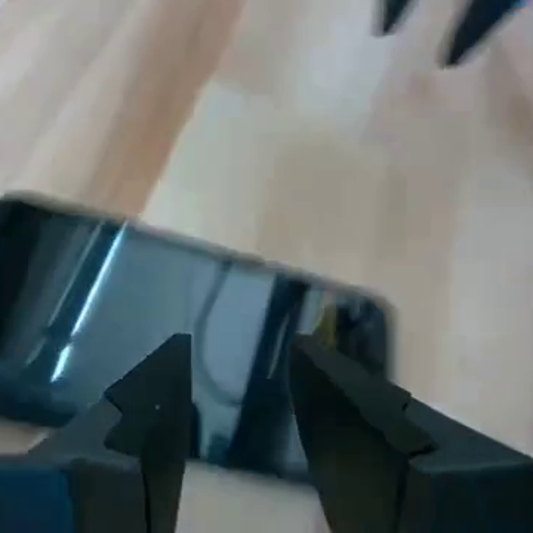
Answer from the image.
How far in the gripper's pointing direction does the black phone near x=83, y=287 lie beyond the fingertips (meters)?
0.052
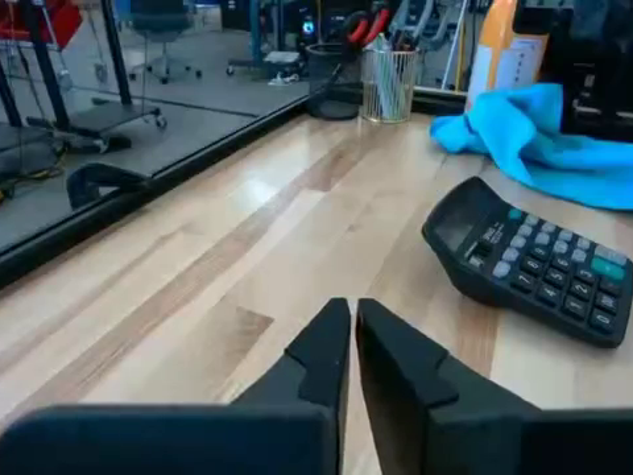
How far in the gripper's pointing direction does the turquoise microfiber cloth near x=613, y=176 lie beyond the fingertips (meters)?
0.319
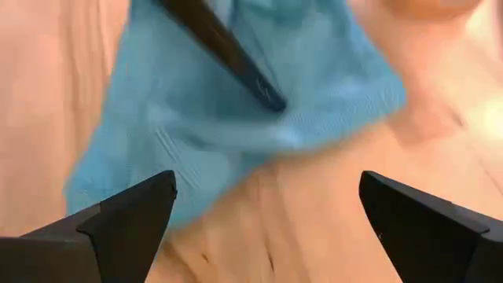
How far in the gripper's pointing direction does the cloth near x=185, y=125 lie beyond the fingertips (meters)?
0.083
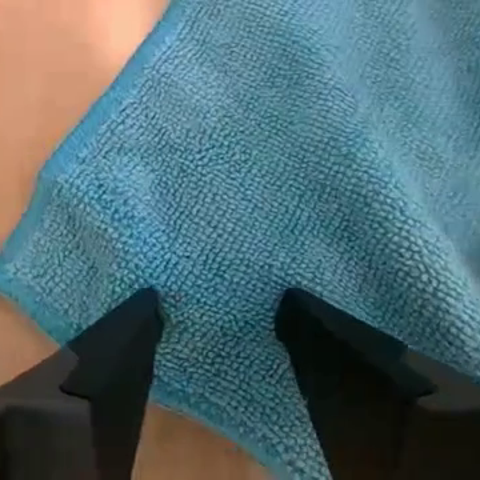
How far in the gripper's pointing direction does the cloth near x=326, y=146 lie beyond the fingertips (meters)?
0.018
